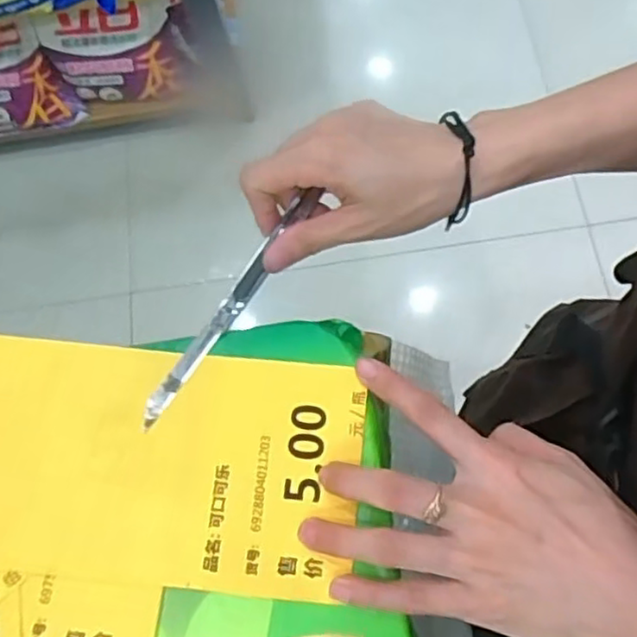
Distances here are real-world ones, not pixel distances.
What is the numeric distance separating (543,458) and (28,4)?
1183 mm

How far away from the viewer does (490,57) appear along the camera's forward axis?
6.432 ft

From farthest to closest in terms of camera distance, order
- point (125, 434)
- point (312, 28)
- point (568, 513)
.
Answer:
point (312, 28), point (125, 434), point (568, 513)

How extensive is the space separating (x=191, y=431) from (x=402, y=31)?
190.9 cm

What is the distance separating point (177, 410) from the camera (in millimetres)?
328

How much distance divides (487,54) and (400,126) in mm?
1839

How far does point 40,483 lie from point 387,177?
0.706 feet

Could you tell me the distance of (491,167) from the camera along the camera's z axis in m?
0.312

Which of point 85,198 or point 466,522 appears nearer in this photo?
point 466,522

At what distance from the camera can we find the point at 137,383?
334 mm

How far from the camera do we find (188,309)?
4.754ft

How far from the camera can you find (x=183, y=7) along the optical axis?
4.276ft

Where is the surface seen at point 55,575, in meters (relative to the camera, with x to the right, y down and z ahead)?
(-0.115, 0.112, 0.307)

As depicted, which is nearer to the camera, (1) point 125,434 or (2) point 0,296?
(1) point 125,434

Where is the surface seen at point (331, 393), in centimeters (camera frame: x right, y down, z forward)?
(0.7, 3.5, 32.5)

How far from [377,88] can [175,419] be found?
1.859m

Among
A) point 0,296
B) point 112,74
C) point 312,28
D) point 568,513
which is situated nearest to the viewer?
point 568,513

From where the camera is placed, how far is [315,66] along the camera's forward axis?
1.850m

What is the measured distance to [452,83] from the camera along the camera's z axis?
6.614ft

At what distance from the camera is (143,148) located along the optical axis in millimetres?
1599

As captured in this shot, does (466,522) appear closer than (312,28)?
Yes

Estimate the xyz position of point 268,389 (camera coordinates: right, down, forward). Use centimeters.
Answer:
(-2.4, 3.4, 32.6)

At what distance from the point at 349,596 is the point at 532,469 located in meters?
0.098
